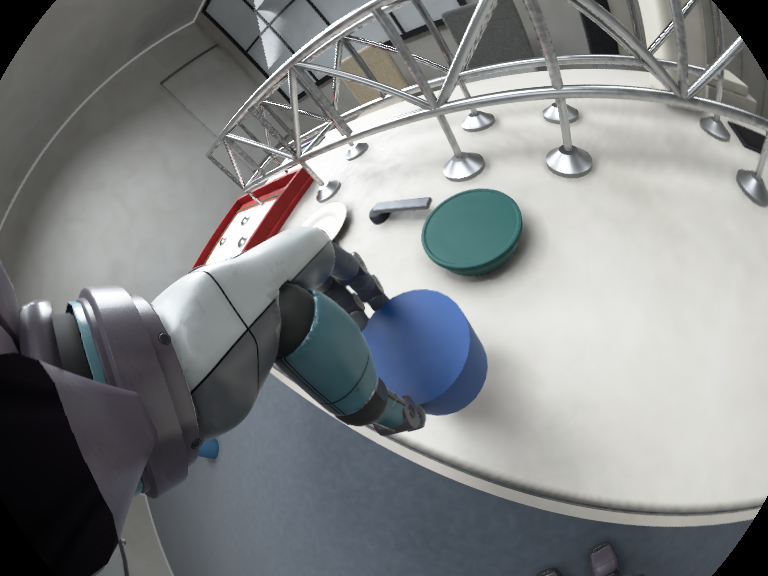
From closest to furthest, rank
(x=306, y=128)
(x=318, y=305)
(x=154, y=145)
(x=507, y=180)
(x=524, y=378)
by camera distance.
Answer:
(x=318, y=305), (x=524, y=378), (x=507, y=180), (x=154, y=145), (x=306, y=128)

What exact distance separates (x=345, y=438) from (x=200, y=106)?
3670mm

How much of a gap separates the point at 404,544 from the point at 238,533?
129.3cm

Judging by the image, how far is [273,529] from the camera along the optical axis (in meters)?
0.968

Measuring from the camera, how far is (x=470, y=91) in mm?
684

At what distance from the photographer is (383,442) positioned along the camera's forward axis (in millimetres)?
293

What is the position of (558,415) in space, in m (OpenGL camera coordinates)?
(0.183, -0.134, -0.211)

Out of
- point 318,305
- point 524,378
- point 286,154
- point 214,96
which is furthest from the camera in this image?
point 214,96

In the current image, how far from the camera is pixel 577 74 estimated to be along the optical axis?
46.3 cm

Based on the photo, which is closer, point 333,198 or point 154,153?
point 333,198

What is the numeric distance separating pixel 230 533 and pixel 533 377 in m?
2.227

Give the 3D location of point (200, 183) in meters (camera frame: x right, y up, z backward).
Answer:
(-2.131, 1.214, -2.370)

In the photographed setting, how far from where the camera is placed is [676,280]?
0.180 m

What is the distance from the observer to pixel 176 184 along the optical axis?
214.1 centimetres

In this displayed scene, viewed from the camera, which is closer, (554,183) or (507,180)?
(554,183)

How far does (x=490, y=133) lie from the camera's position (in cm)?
50.5

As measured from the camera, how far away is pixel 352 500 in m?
0.915

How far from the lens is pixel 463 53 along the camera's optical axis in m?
0.263

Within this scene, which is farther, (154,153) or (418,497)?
(154,153)

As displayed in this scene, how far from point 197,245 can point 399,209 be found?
2976 millimetres

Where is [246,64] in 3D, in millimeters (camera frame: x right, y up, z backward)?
(-1811, 2944, -2233)

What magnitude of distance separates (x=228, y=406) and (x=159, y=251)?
10.468ft

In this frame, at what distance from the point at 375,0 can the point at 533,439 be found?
59.8 cm
